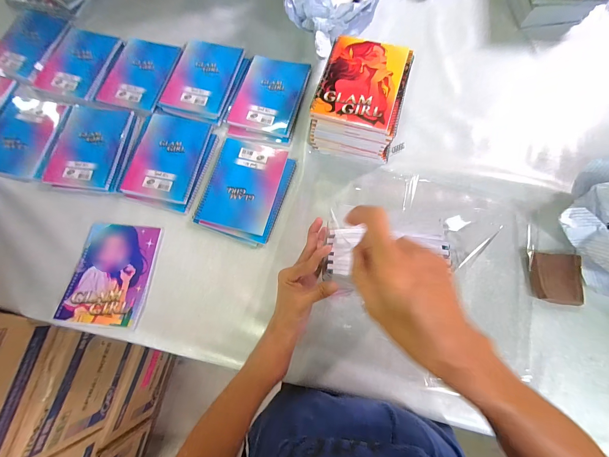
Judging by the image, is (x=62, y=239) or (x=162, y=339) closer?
(x=162, y=339)

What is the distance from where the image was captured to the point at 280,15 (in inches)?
28.83

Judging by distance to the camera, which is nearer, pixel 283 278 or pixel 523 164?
pixel 283 278

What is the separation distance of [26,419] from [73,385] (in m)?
0.100

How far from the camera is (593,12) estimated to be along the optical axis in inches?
27.47

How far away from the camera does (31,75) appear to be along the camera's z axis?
0.712 metres

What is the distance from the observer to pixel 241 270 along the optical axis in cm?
55.4

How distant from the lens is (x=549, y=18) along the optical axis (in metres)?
0.684

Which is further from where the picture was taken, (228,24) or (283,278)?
(228,24)

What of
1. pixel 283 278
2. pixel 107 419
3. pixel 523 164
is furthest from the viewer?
pixel 107 419

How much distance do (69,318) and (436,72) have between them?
0.960 meters

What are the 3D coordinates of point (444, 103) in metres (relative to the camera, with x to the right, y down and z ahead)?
(0.334, -0.299, 0.663)

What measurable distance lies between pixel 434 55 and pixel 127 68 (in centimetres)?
78.1

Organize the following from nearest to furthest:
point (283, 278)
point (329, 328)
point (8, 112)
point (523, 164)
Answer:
point (283, 278)
point (329, 328)
point (523, 164)
point (8, 112)

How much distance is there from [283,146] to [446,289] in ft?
1.642

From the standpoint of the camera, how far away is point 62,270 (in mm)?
613

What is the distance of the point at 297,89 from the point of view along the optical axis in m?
0.661

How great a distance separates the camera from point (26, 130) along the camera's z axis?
26.66 inches

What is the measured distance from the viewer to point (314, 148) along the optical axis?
0.628 metres

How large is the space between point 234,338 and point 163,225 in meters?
0.280

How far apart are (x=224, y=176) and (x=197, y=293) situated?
25.0cm

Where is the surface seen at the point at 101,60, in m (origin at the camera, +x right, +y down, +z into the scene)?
(-0.528, -0.437, 0.722)

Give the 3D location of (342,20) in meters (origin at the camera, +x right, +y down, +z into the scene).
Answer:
(0.090, -0.497, 0.663)
